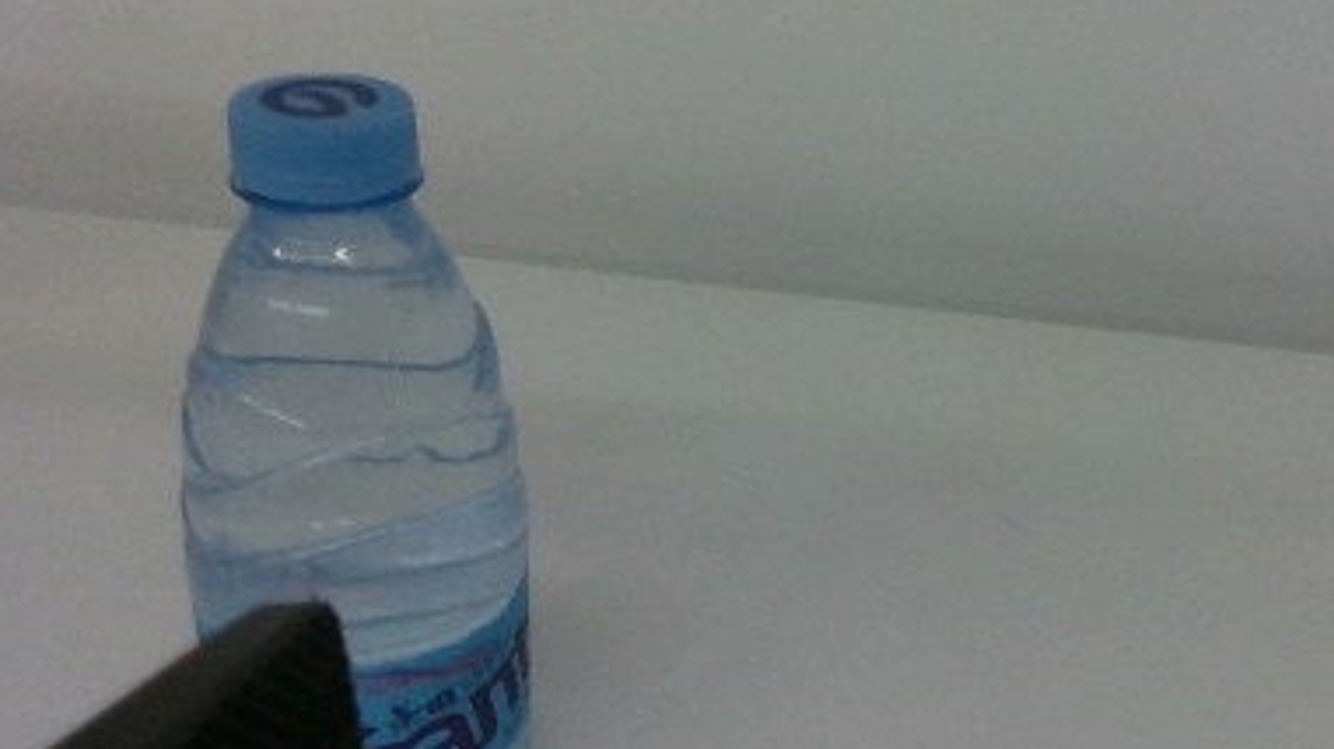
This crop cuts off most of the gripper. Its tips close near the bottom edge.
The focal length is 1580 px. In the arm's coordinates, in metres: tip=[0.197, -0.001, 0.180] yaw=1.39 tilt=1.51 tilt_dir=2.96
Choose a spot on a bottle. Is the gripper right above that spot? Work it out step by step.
Bottle: at (355, 512)
Going straight down, the gripper lands: below the picture
Offset right in the picture ≈ -0.095 m
Offset up in the picture ≈ 0.155 m
Picture right, in the arm's axes = (cos(yaw), sin(yaw)) = (cos(1.39), sin(1.39)) = (0.180, 0.984)
Picture up, in the arm's axes = (-sin(yaw), cos(yaw)) = (-0.984, 0.180)
Move = offset right * picture right + offset up * picture up = -0.095 * (0.180, 0.984) + 0.155 * (-0.984, 0.180) = (-0.170, -0.066) m
Target = tip + move = (0.197, -0.001) + (-0.170, -0.066) = (0.027, -0.067) m
Distance to move = sqrt((-0.170)^2 + (-0.066)^2) = 0.182 m
Lined up (within 0.02 m)? 0.182 >= 0.02, so no
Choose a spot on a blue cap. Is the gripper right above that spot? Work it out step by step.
Blue cap: at (323, 148)
Going straight down, the gripper lands: below the picture
Offset right in the picture ≈ -0.101 m
Offset up in the picture ≈ 0.159 m
Picture right, in the arm's axes = (cos(yaw), sin(yaw)) = (cos(1.39), sin(1.39)) = (0.180, 0.984)
Picture up, in the arm's axes = (-sin(yaw), cos(yaw)) = (-0.984, 0.180)
Move = offset right * picture right + offset up * picture up = -0.101 * (0.180, 0.984) + 0.159 * (-0.984, 0.180) = (-0.175, -0.071) m
Target = tip + move = (0.197, -0.001) + (-0.175, -0.071) = (0.022, -0.072) m
Distance to move = sqrt((-0.175)^2 + (-0.071)^2) = 0.189 m
Lined up (within 0.02 m)? 0.189 >= 0.02, so no
